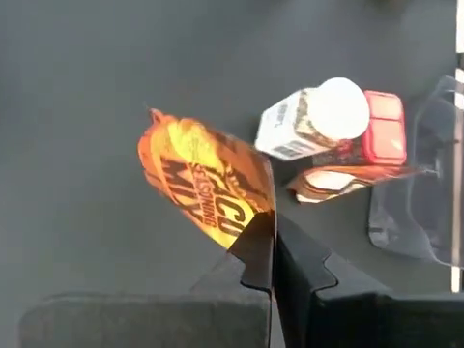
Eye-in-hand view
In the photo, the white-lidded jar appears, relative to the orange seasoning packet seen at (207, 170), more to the right.
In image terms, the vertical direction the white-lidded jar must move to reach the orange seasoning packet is down.
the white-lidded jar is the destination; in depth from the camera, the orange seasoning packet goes farther
